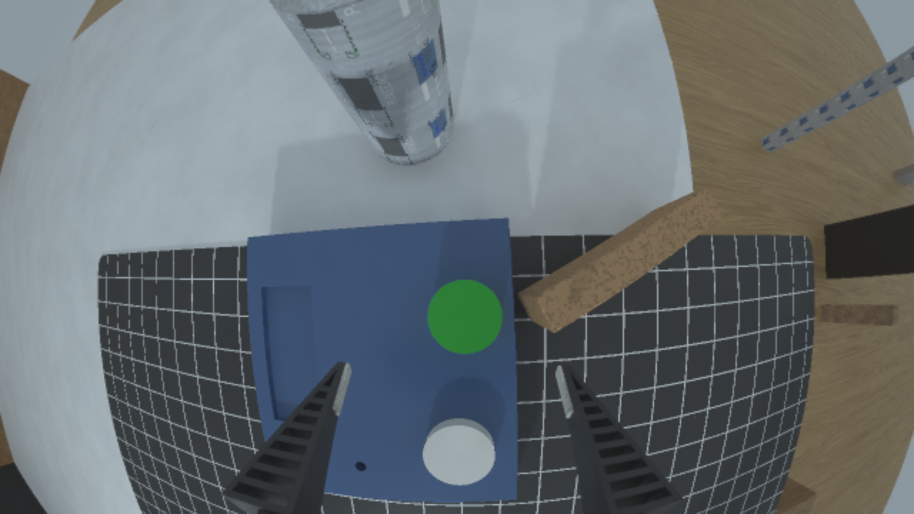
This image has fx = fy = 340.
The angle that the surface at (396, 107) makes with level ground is 90 degrees.
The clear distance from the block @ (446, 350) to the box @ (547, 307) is 0.4 centimeters.
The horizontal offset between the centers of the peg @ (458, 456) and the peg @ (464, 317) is 7.2 centimeters.
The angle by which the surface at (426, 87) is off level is 90 degrees.
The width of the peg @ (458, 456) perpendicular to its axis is 3.6 centimeters.
